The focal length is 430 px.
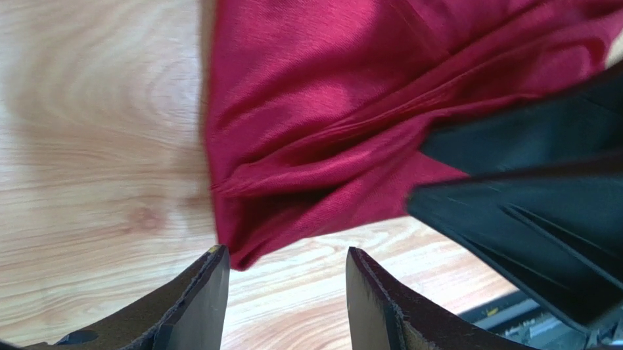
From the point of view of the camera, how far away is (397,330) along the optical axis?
0.080 meters

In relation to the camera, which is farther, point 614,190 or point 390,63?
point 390,63

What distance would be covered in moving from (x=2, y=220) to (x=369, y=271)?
124 mm

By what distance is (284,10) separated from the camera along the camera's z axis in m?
0.170

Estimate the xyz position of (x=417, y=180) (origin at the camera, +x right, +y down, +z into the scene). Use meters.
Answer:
(0.057, 0.003, 0.236)

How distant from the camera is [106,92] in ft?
0.479

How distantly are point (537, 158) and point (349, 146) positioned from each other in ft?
0.298

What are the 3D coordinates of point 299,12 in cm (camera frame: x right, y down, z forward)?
(-0.5, -6.4, 17.3)

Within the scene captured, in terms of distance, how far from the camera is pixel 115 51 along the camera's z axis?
0.144 metres

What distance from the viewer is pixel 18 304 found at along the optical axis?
0.148 m

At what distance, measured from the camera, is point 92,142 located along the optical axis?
148 millimetres

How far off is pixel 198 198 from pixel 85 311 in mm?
64

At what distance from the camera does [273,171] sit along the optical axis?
18.1 cm

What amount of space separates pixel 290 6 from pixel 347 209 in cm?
9.6

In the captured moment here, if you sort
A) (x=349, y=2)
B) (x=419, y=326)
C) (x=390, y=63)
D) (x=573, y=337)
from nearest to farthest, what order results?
(x=419, y=326) < (x=349, y=2) < (x=390, y=63) < (x=573, y=337)

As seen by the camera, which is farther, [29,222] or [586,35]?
[586,35]

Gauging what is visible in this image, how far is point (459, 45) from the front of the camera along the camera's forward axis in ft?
0.745

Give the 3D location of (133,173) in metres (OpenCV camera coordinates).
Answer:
(-0.068, -0.001, 0.158)

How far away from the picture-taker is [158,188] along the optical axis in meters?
0.165

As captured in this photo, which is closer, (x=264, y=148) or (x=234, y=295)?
(x=264, y=148)

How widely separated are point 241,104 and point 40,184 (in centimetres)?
7.8

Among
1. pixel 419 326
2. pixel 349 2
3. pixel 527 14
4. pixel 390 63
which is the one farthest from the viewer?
pixel 527 14

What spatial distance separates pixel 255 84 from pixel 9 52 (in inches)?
3.26
